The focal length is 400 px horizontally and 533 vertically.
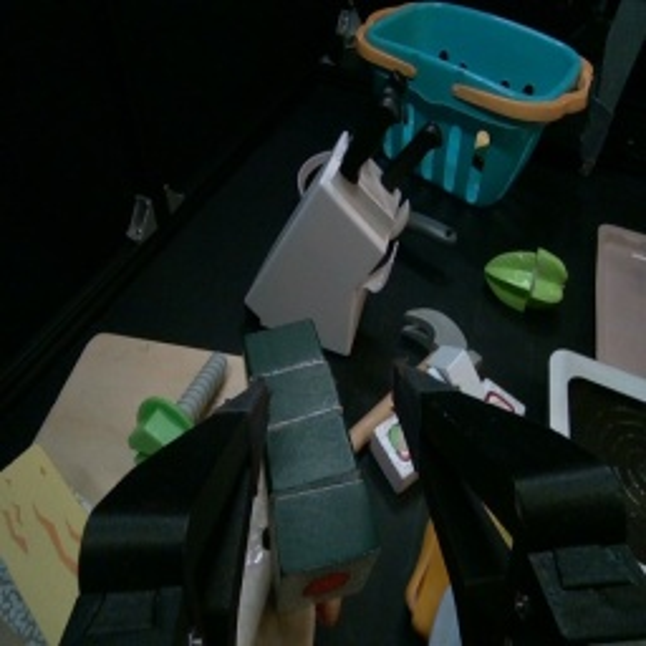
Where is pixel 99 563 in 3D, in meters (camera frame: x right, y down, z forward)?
(-0.039, 0.031, 0.068)

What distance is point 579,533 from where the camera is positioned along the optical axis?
7.2cm

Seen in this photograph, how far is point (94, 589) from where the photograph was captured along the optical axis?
6.8cm

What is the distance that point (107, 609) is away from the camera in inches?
2.67

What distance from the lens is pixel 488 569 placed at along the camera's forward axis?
10.2 centimetres

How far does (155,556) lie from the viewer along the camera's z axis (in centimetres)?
6.9

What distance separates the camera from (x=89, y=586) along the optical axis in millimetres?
68

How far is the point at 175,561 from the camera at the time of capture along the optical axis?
69 millimetres

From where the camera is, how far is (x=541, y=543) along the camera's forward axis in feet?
0.236

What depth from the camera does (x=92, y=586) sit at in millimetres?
68
